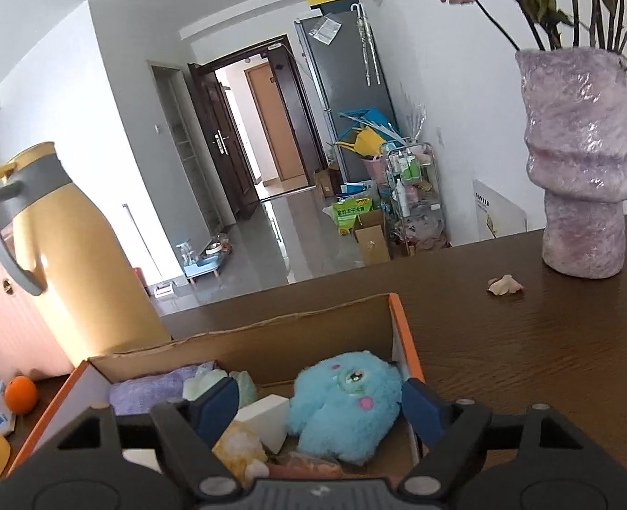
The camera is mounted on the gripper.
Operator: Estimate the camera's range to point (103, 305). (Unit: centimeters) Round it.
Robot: The depth is 34 centimeters.
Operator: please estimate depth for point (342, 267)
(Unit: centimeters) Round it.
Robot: Roughly 230 centimeters from the viewpoint.
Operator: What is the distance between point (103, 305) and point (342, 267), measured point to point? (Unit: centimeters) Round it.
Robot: approx 201 centimeters
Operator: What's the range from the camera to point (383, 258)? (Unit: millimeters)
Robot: The depth is 2014 millimeters.
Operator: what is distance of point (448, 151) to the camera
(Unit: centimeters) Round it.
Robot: Roughly 151 centimeters.
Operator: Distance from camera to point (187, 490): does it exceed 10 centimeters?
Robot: No.
